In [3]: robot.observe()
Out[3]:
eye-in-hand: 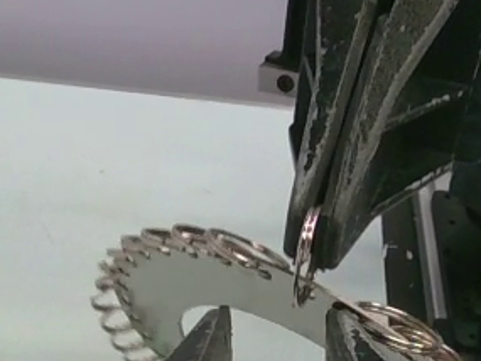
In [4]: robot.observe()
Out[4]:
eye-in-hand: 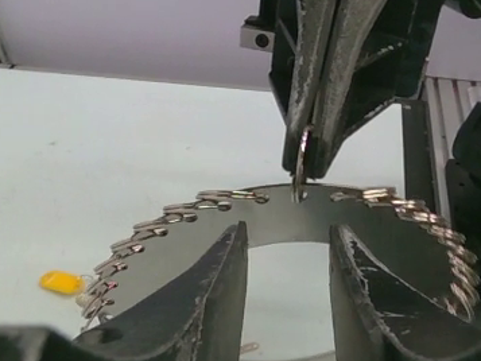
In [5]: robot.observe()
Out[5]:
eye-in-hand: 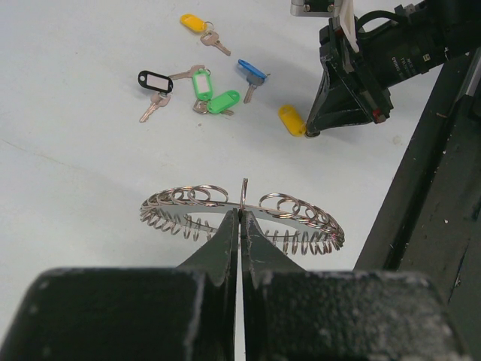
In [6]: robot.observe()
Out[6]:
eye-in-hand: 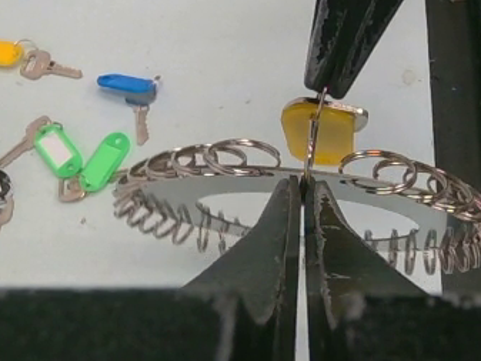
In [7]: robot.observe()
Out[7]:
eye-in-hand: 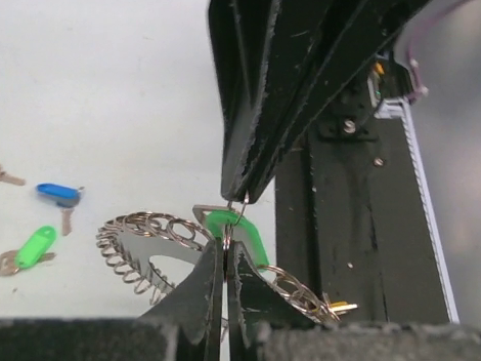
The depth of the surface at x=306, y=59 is 4.6 inches.
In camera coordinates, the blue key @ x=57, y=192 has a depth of 16.0 inches.
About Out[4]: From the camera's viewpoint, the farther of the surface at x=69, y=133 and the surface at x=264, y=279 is the surface at x=69, y=133.
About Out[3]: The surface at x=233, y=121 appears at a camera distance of 30.1 inches.
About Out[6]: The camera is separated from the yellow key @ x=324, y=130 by 6.7 inches.
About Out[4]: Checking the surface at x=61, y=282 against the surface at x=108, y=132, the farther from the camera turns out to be the surface at x=108, y=132.
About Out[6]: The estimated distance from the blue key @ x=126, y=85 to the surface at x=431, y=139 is 9.0 inches.
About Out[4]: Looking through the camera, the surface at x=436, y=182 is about 25.2 inches away.
